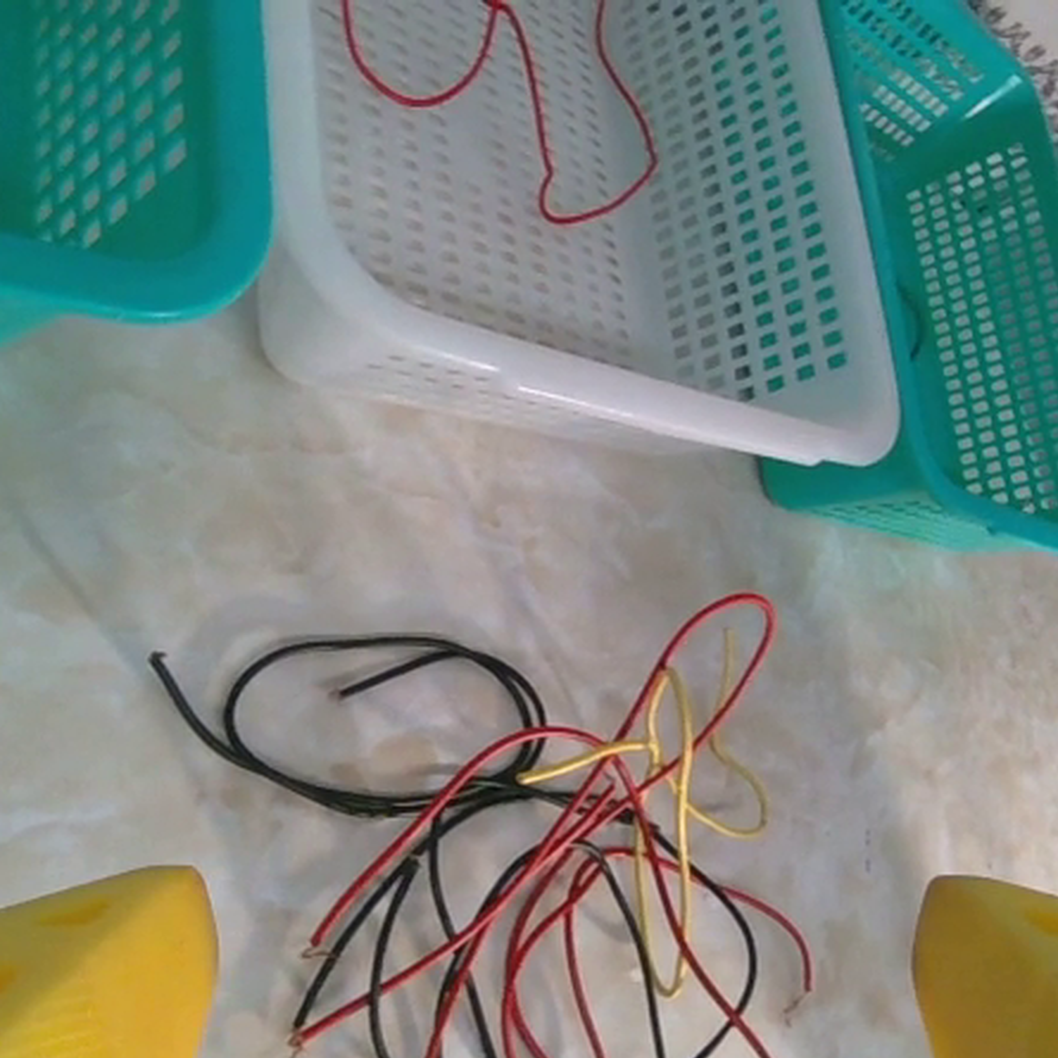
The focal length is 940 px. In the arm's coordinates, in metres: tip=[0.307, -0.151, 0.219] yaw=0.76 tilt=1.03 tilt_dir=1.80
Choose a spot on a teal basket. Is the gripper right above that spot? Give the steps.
Teal basket: at (32, 160)
Spot straight below the gripper: (49, 933)
Offset right in the picture ≈ -0.052 m
Offset up in the picture ≈ 0.212 m
Picture right, in the arm's axes = (cos(yaw), sin(yaw)) = (cos(0.76), sin(0.76)) = (0.725, 0.689)
Picture up, in the arm's axes = (-sin(yaw), cos(yaw)) = (-0.689, 0.725)
Move = offset right * picture right + offset up * picture up = -0.052 * (0.725, 0.689) + 0.212 * (-0.689, 0.725) = (-0.184, 0.118) m
Goal = tip + move = (0.307, -0.151) + (-0.184, 0.118) = (0.123, -0.033) m
Distance to move = sqrt((-0.184)^2 + 0.118^2) = 0.219 m
Lined up (within 0.02 m)? 0.219 >= 0.02, so no
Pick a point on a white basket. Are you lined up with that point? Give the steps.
White basket: at (712, 315)
Spot straight below the gripper: (49, 933)
Offset right in the picture ≈ 0.214 m
Offset up in the picture ≈ 0.270 m
Picture right, in the arm's axes = (cos(yaw), sin(yaw)) = (cos(0.76), sin(0.76)) = (0.725, 0.689)
Picture up, in the arm's axes = (-sin(yaw), cos(yaw)) = (-0.689, 0.725)
Move = offset right * picture right + offset up * picture up = 0.214 * (0.725, 0.689) + 0.270 * (-0.689, 0.725) = (-0.031, 0.343) m
Goal = tip + move = (0.307, -0.151) + (-0.031, 0.343) = (0.276, 0.192) m
Distance to move = sqrt((-0.031)^2 + 0.343^2) = 0.344 m
Lined up (within 0.02 m)? 0.344 >= 0.02, so no
